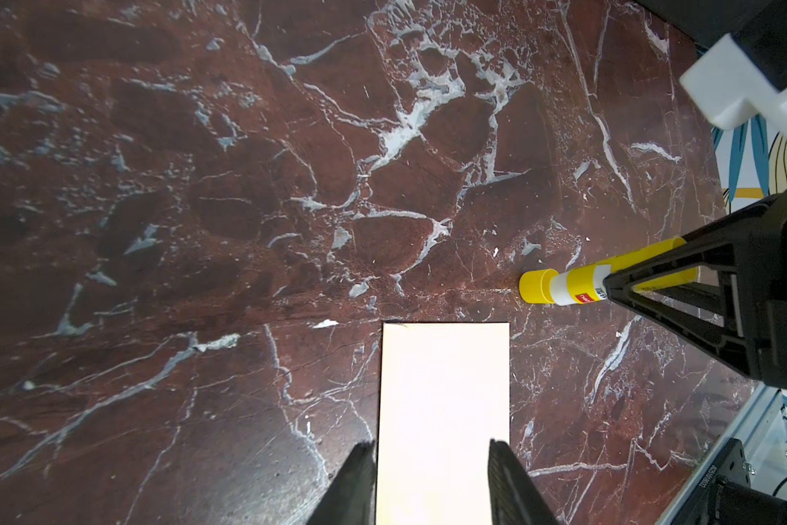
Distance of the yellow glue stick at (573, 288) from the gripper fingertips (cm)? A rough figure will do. 18 centimetres
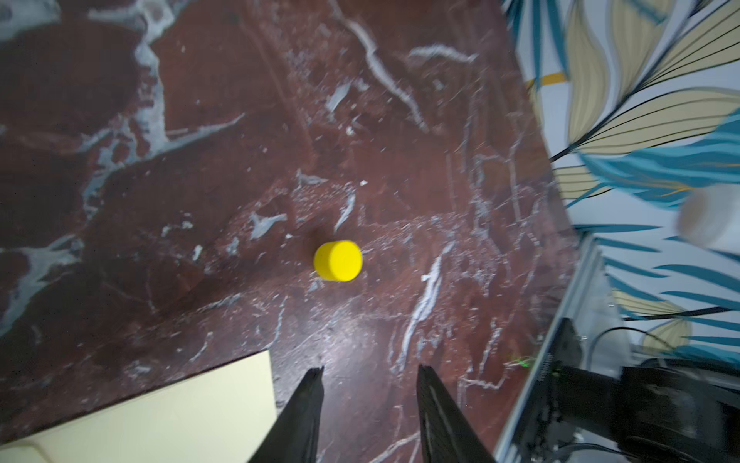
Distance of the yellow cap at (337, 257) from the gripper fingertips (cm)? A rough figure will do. 8 centimetres
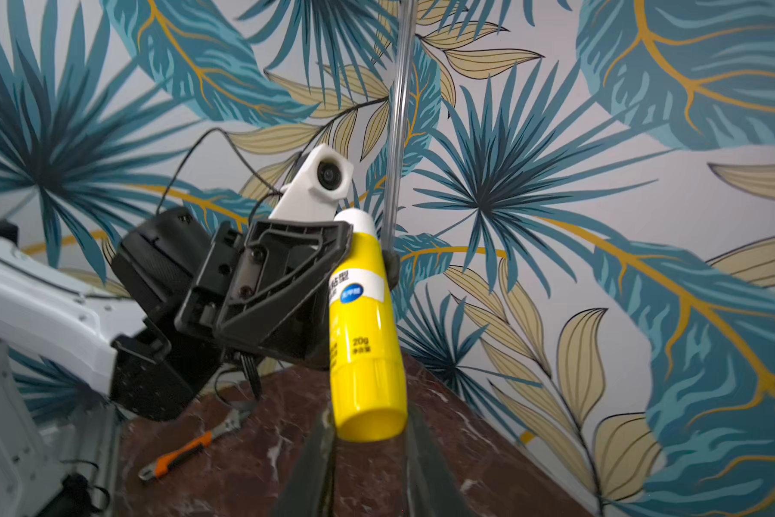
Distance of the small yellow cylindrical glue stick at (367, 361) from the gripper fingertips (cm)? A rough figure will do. 2 centimetres
